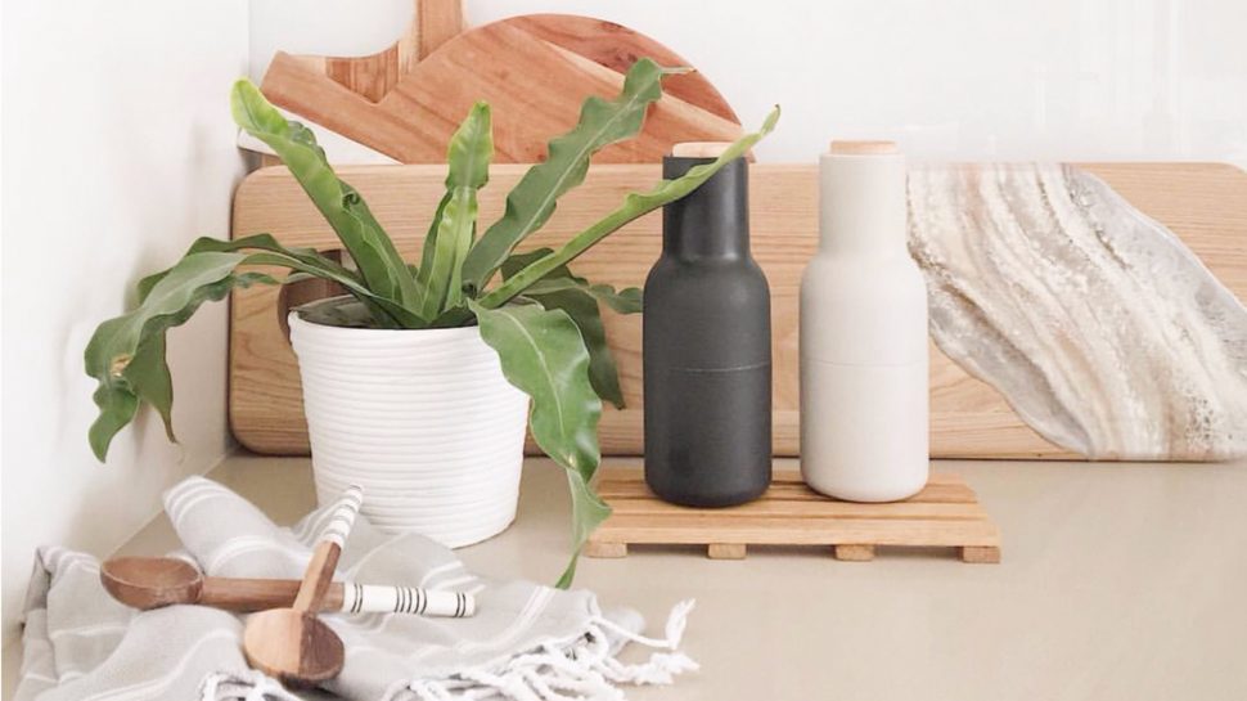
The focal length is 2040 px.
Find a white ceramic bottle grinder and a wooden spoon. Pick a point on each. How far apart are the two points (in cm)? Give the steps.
White ceramic bottle grinder: at (863, 335), depth ≈ 113.6 cm
Wooden spoon: at (261, 593), depth ≈ 98.3 cm
Gap across the image ≈ 33.3 cm
Depth gap = 113.6 - 98.3 = 15.3 cm
Total distance = √(gap across the image² + depth gap²) = √(33.3² + 15.3²) = 36.6 cm
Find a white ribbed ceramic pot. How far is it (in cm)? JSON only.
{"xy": [413, 426], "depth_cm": 110.3}
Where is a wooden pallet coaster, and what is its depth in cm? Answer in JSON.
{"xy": [797, 518], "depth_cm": 112.6}
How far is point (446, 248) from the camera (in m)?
1.113
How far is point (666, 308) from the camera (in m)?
1.128
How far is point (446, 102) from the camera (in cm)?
132.5
